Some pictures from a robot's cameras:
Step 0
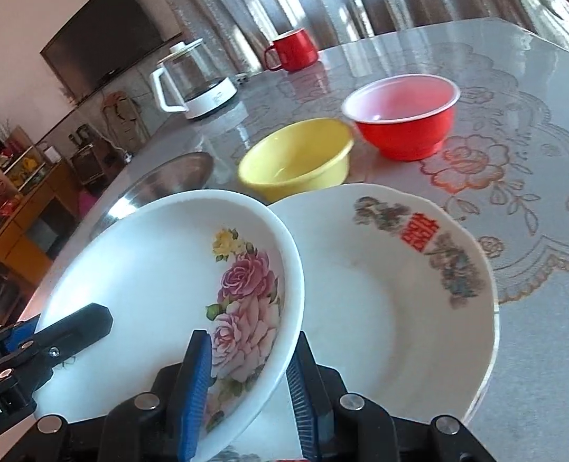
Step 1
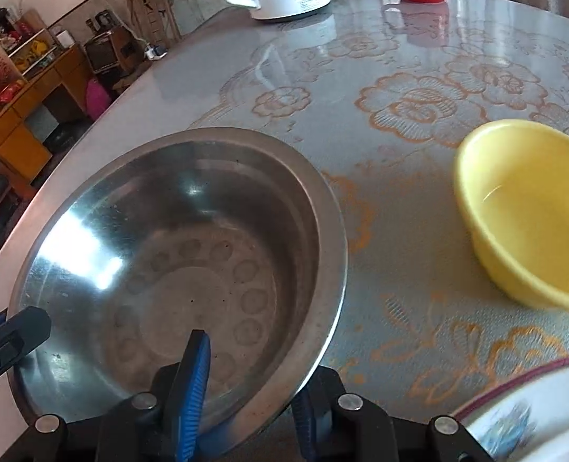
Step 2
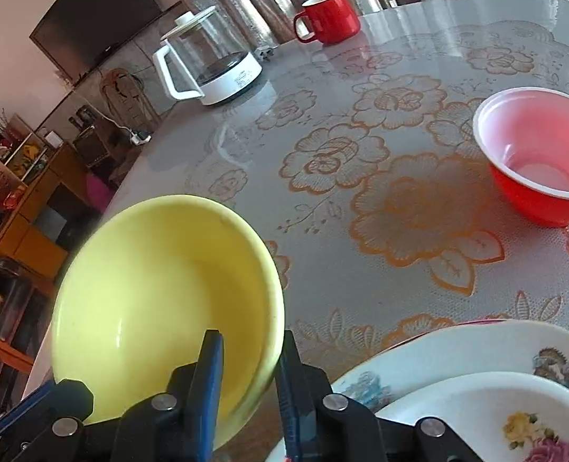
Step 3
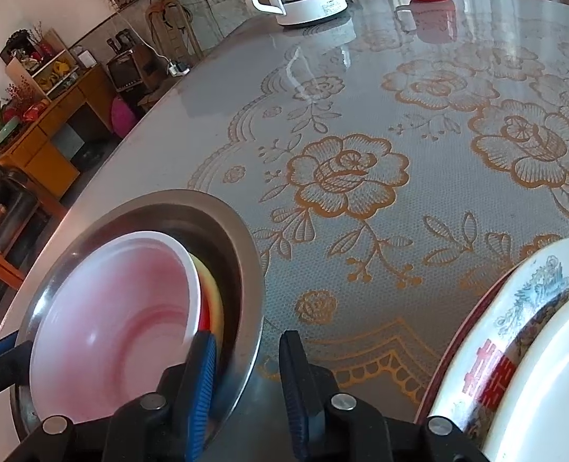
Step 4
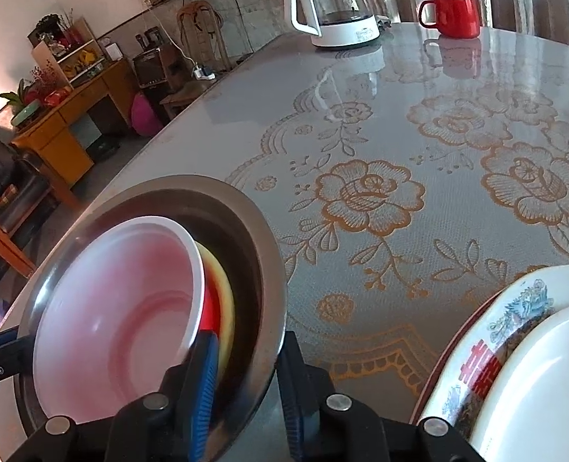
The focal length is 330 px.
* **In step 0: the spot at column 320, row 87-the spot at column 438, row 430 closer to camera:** the spot at column 438, row 430
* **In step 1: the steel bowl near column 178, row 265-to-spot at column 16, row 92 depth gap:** 1.565 metres
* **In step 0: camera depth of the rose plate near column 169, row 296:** 0.159 metres
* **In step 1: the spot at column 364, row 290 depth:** 0.158 metres
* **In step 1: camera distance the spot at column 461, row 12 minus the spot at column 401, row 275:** 0.203 metres
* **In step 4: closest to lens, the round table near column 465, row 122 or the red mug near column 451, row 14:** the round table
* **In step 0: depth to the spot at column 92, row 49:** 1.773 metres
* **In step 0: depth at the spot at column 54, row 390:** 0.113 metres
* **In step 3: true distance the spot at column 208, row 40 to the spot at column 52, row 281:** 2.217 metres
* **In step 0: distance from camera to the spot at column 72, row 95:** 2.042 metres
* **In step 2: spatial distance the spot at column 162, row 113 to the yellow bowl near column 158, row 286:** 2.262 metres
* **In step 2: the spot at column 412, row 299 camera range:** 0.189 metres
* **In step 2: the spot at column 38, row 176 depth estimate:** 2.179 metres
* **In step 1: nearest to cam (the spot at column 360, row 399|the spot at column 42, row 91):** the spot at column 360, row 399
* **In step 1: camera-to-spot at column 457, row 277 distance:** 0.148 metres
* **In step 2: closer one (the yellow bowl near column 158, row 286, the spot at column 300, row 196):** the yellow bowl near column 158, row 286
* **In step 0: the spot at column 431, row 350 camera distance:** 0.138 metres
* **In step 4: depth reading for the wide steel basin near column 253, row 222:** 0.145 metres
